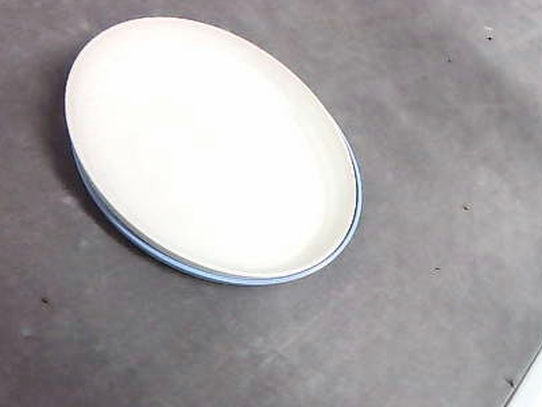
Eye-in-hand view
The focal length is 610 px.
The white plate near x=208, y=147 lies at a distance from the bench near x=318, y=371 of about 18.0 cm.
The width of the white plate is 21.2 cm.
